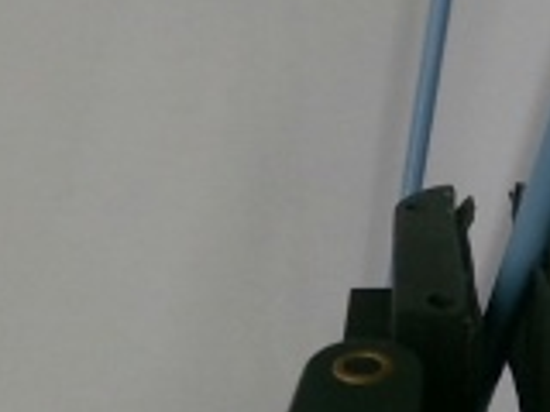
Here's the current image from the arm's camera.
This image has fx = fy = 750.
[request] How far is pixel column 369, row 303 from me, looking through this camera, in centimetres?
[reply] around 9.0 centimetres
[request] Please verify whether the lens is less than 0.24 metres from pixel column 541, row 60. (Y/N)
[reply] Y
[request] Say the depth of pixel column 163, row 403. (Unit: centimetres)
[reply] around 21.0 centimetres
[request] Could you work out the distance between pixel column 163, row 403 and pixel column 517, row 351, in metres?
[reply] around 0.140 metres
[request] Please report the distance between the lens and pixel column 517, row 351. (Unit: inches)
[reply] around 3.5 inches
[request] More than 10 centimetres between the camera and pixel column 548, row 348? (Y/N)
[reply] N
